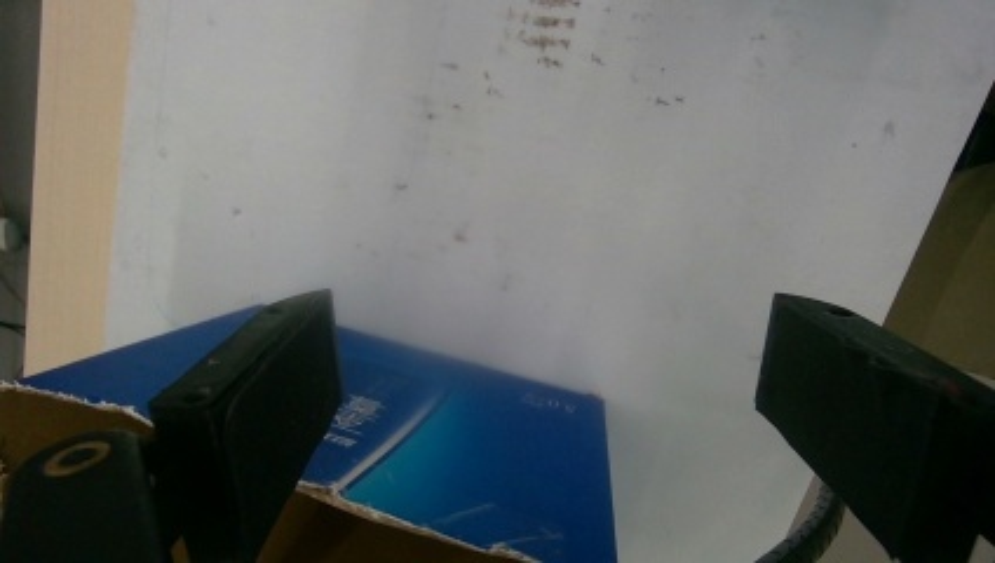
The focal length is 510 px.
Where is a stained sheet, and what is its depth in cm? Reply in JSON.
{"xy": [529, 177], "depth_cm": 31.1}
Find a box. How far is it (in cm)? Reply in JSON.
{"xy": [470, 458], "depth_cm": 23.3}
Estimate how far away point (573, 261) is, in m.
0.316
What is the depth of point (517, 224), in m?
0.317
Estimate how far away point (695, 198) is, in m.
0.299
